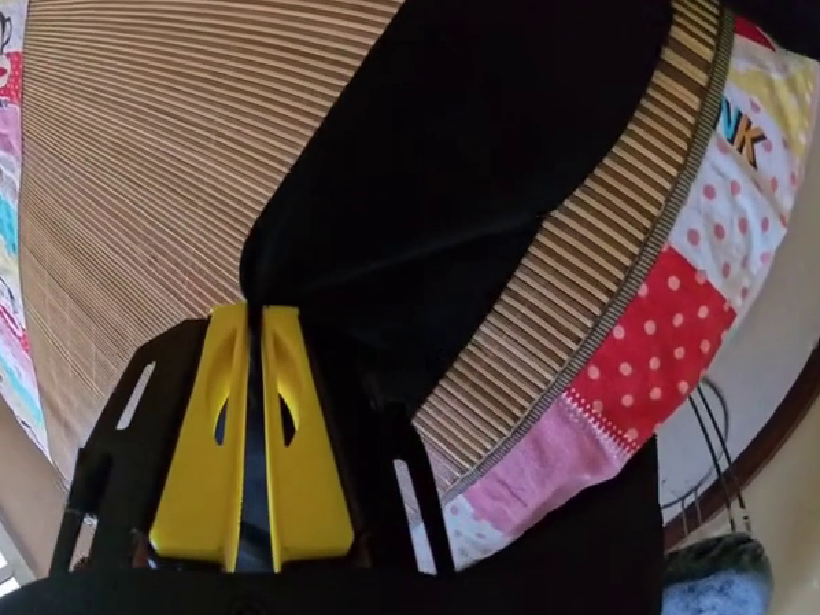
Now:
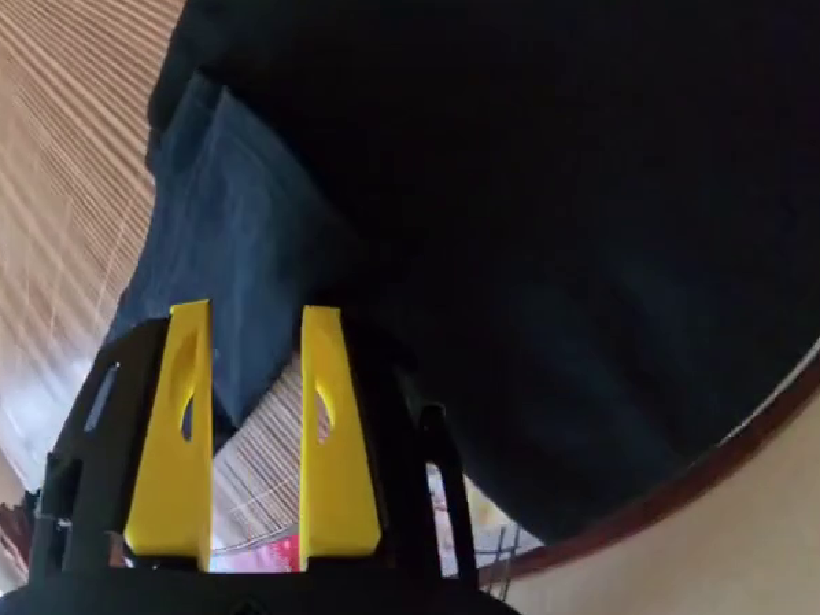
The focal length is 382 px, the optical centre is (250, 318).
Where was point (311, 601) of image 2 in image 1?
on the gripper
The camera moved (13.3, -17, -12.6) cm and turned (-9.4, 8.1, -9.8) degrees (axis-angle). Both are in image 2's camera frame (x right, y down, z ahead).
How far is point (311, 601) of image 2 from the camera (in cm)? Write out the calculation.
In image 1: it moves with the camera, so can't triangulate
Estimated depth ≈ 4.5 cm
